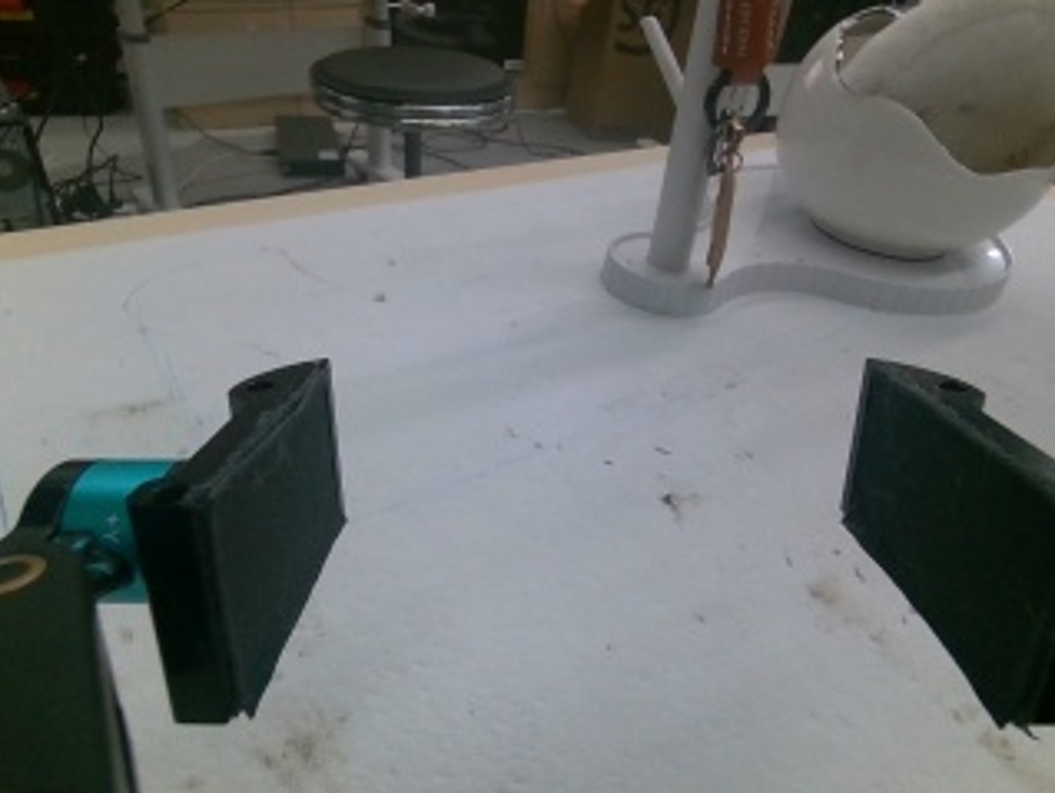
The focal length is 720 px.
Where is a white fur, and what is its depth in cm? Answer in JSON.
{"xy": [993, 64], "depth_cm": 30.3}
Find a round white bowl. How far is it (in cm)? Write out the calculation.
Position in the image: (880, 184)
Opposite edges: (794, 81), (1017, 219)
Apparent size = √((1017 − 794)² + (219 − 81)²) = 262 px
True size ≈ 12.5 cm
Distance from the camera = focal length × true size / apparent size = 720 × 12.5 / 262 = 34.4 cm
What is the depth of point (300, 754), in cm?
15.3
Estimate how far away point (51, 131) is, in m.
2.010
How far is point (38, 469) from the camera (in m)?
0.210
